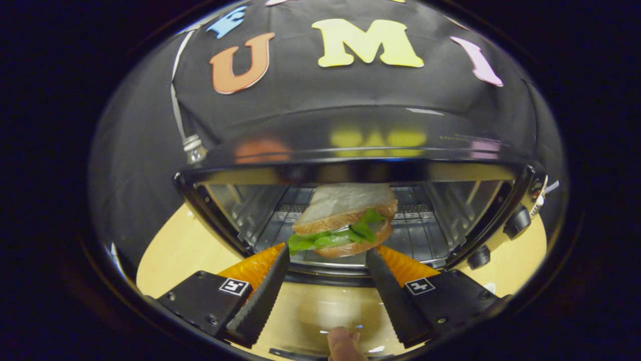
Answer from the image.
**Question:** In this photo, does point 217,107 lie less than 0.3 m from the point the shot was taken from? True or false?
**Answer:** False.

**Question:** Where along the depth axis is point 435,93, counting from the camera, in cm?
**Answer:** 33.8 cm.

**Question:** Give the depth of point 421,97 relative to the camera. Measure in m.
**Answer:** 0.366 m.

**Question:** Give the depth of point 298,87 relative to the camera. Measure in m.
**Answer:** 0.440 m.

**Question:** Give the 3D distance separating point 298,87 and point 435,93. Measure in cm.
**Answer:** 46.1 cm.

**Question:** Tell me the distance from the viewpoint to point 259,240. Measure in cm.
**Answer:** 19.5 cm.

